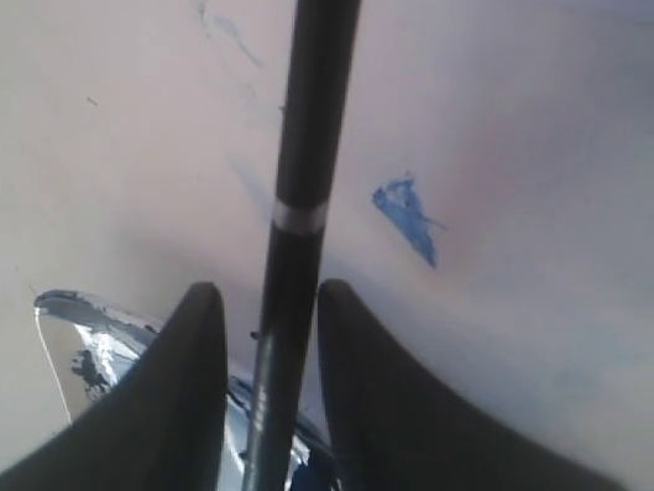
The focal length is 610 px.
How far do I shift left or right to line up with the blue triangle at pixel 406,217? Tell me briefly. -> That's 3.2 cm right.
For the tool to point directly at the blue triangle at pixel 406,217, does it move up or down in the camera picture? Tell me briefly. -> Up, in its own frame.
if the hand moves 1 cm straight ahead, does it still fall short of the blue triangle at pixel 406,217 -> yes
